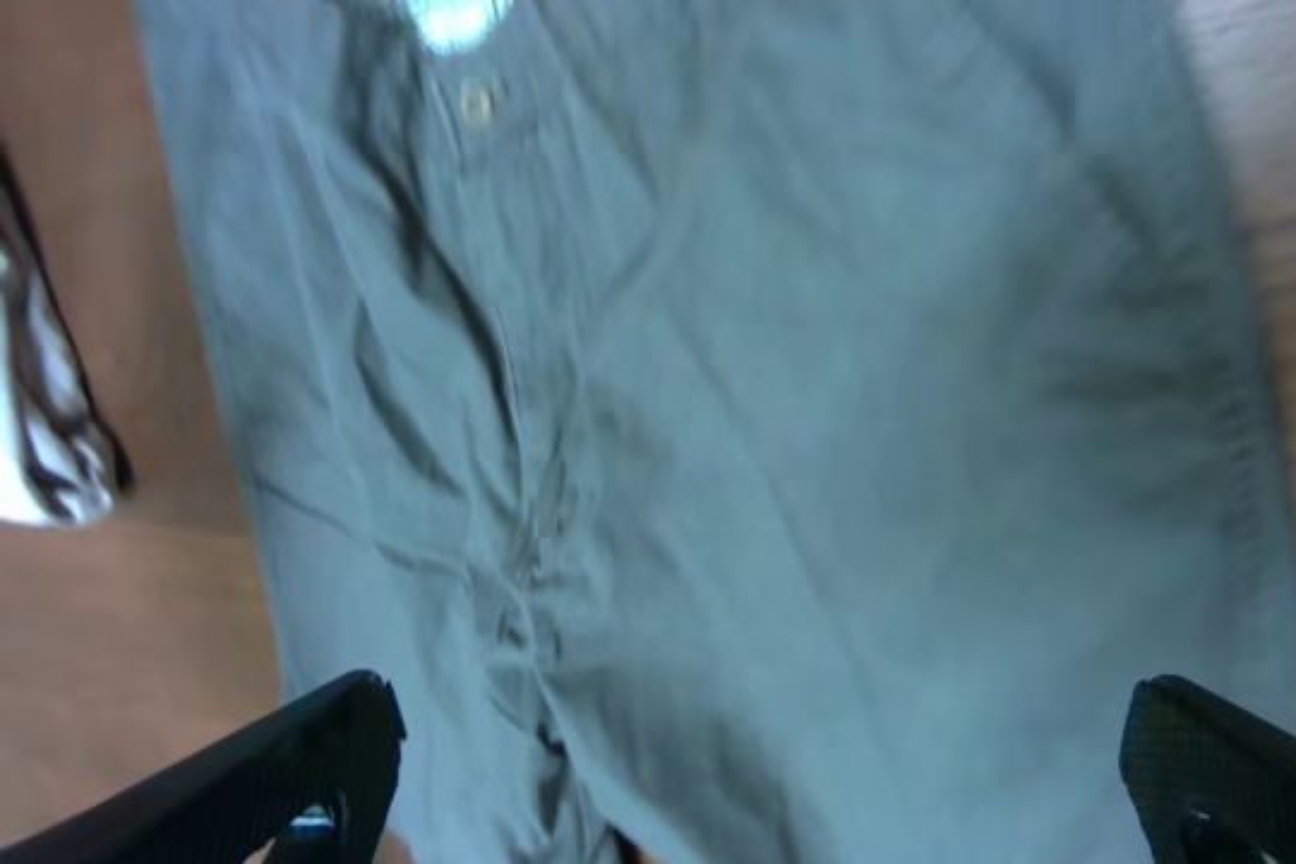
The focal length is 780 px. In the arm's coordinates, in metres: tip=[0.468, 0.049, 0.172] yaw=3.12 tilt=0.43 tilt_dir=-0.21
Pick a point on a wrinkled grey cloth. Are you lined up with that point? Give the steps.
Wrinkled grey cloth: at (728, 303)
Going straight down, the gripper lands at: (995, 359)
Offset right in the image ≈ -0.097 m
Offset up in the image ≈ 0.010 m
Image right, in the arm's axes = (cos(yaw), sin(yaw)) = (cos(3.12), sin(3.12)) = (-1.000, 0.022)
Image up, in the arm's axes = (-sin(yaw), cos(yaw)) = (-0.022, -1.000)
Move = offset right × image right + offset up × image up = -0.097 × (-1.000, 0.022) + 0.010 × (-0.022, -1.000) = (0.097, -0.012) m
New position = tip + move = (0.468, 0.049) + (0.097, -0.012) = (0.565, 0.037) m
Length of the move = √(0.097² + (-0.012)²) = 0.098 m
Lined up (within 0.02 m)? 0.098 ≥ 0.02, so no
